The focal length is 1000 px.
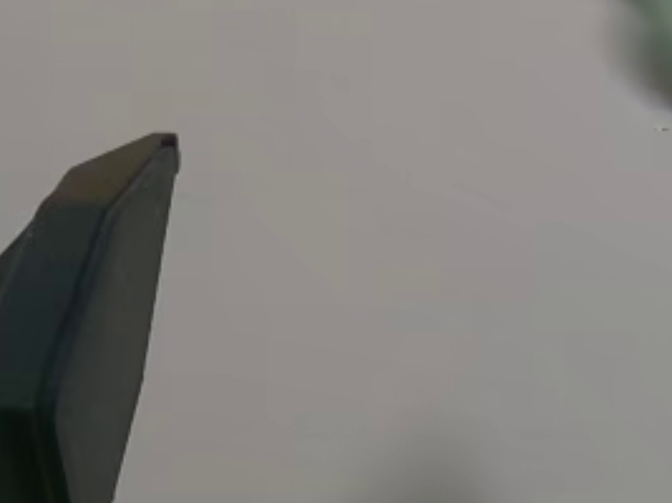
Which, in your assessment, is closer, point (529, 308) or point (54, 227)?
point (54, 227)

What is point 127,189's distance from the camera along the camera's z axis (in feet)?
0.349

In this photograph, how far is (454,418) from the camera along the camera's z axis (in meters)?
0.163

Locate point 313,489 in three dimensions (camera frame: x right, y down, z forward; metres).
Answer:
(-0.003, 0.036, 0.158)

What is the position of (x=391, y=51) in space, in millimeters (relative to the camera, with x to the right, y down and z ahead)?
(11, -39, 192)

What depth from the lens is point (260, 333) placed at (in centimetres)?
16.9

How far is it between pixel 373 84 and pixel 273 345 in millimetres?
55

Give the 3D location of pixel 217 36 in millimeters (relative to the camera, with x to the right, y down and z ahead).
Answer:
(-24, -43, 195)

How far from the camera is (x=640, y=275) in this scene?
0.171 metres

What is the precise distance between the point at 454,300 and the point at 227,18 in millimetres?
74

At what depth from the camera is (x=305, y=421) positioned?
0.163 m

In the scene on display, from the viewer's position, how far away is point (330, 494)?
0.519ft

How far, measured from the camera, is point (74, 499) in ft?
0.294

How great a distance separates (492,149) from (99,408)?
0.342ft

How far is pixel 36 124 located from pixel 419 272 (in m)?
0.077

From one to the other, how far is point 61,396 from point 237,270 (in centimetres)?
9.0

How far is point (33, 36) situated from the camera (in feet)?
0.642

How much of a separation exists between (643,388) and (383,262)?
0.156 feet

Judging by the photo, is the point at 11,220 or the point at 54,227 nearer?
the point at 54,227

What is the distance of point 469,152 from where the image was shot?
0.181 m
